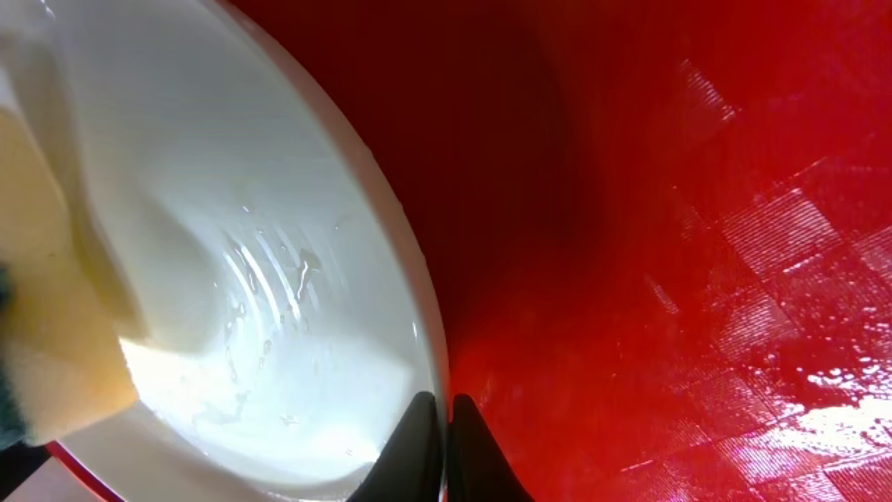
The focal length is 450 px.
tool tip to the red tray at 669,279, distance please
52 mm
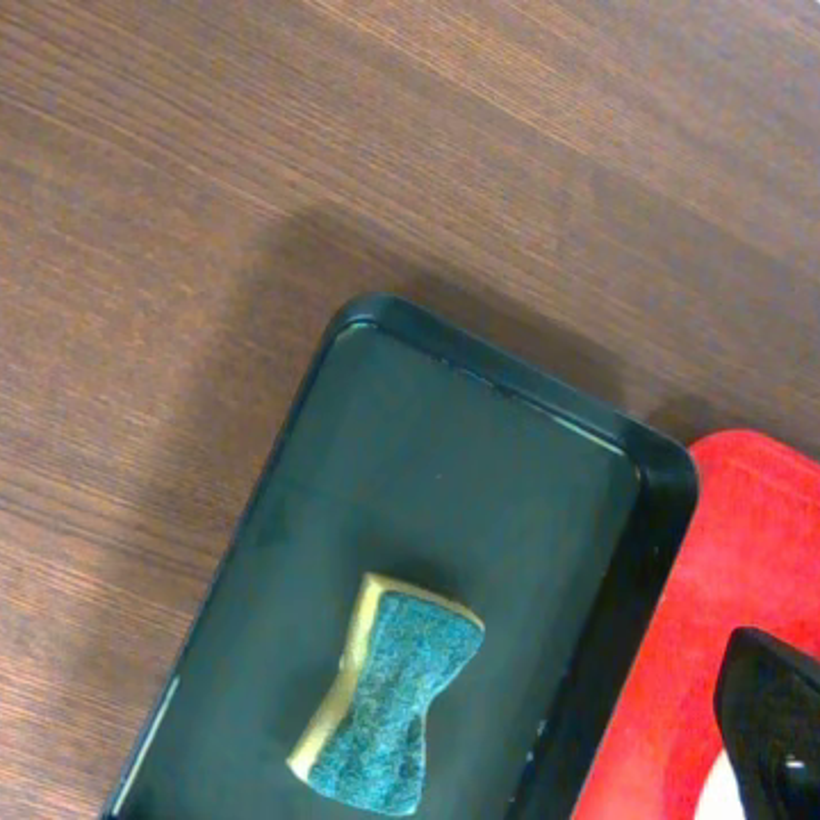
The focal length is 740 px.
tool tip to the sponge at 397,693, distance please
239 mm
